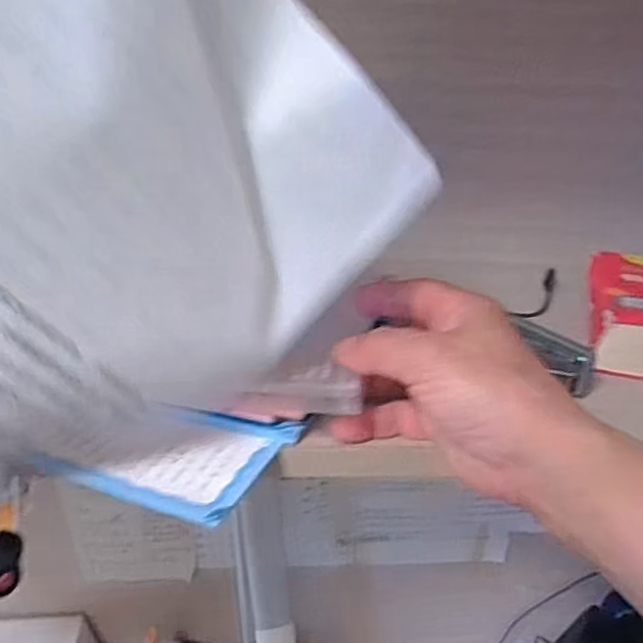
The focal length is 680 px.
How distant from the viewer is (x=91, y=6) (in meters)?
0.239

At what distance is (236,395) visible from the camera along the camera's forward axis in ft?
0.968

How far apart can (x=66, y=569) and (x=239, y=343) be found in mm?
523

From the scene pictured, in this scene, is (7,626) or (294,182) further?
(7,626)

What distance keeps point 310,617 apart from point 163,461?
1.749ft

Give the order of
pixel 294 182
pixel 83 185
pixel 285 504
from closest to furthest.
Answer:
pixel 83 185, pixel 294 182, pixel 285 504

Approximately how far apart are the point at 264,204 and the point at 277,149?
0.021 metres

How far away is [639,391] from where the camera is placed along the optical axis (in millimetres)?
391

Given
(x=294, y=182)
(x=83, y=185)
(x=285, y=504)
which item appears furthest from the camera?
(x=285, y=504)

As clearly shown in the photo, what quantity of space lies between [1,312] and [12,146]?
5.2 centimetres

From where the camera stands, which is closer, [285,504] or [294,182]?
[294,182]

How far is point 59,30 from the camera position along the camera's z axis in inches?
9.30

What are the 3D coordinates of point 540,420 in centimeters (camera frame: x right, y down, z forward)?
(8.5, 4.0, 25.6)

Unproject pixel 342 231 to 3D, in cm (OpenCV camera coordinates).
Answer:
(1.0, -3.3, 29.9)

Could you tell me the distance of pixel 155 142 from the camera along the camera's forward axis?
0.255 meters

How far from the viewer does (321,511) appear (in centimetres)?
68.1

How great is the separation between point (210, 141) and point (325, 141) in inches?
1.90

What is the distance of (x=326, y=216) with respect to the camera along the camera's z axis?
29.6cm

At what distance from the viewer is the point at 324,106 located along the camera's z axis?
28.8cm

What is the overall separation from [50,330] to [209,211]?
72 mm

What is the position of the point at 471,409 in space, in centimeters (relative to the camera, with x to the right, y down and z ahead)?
(6.1, 3.7, 26.7)

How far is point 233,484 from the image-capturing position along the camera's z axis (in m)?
0.297

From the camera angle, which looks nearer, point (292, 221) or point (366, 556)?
point (292, 221)
